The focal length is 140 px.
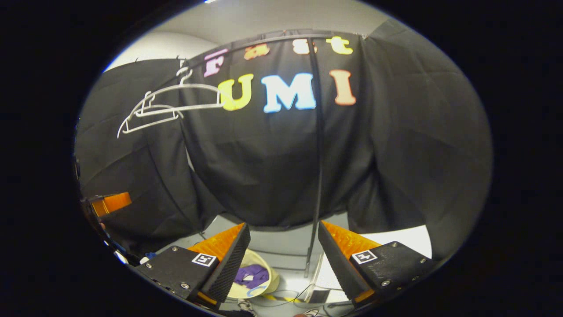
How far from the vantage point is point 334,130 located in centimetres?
85.9

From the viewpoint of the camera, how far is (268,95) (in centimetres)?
85.4

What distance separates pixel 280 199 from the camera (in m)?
1.12

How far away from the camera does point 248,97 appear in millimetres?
892

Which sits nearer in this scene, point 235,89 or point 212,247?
point 212,247

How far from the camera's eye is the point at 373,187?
958mm

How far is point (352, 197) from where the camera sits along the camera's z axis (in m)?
1.11

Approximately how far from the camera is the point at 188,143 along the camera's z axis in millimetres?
1086

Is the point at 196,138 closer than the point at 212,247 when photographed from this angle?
No

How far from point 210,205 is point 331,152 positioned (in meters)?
1.22

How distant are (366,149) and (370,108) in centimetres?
33.6

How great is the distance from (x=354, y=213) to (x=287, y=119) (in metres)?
1.06

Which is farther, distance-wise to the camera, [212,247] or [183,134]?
[183,134]

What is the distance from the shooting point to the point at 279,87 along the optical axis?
0.82m

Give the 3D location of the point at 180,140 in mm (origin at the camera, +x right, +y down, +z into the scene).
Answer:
(-962, -228, 1077)

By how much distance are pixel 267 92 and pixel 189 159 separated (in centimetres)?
96.9

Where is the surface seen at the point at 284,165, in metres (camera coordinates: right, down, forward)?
(0.014, 0.030, 0.979)

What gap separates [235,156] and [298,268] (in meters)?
1.10

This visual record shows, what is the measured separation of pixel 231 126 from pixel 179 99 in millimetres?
718

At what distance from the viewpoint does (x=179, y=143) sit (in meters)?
1.07

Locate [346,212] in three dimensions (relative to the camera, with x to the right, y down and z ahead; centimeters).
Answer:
(62.1, 55.6, 119.3)
